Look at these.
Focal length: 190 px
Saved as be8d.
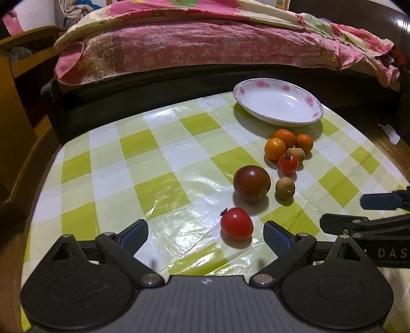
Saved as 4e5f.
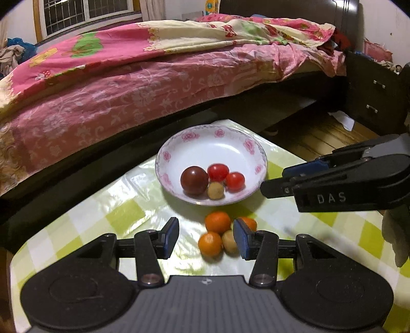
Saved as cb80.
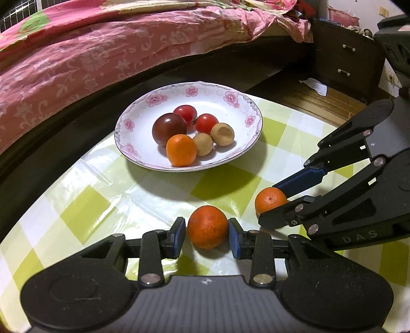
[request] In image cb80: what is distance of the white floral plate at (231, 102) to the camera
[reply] 258 millimeters
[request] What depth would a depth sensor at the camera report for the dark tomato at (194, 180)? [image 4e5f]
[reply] 268 millimeters
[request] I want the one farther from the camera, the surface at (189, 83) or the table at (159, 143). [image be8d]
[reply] the surface at (189, 83)
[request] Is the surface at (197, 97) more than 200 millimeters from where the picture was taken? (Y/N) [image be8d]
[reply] Y
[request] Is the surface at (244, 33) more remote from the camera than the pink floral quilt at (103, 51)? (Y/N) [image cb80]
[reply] Y
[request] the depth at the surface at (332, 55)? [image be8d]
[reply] 405 millimeters
